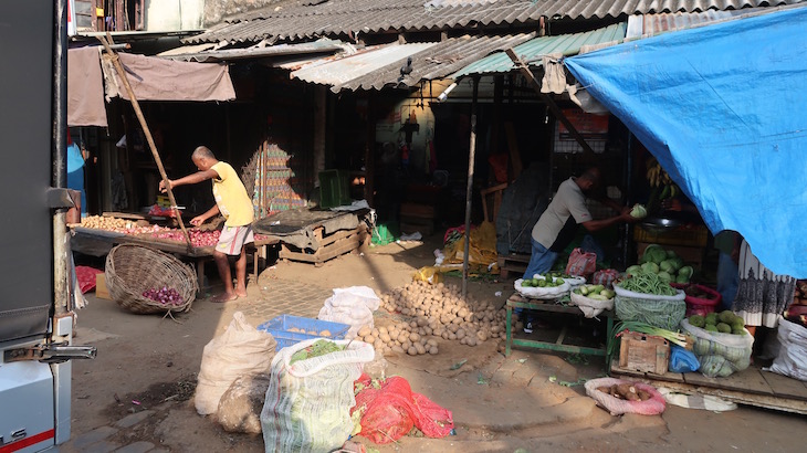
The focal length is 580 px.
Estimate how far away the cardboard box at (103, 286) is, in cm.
747.3
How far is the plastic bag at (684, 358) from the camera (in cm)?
483.2
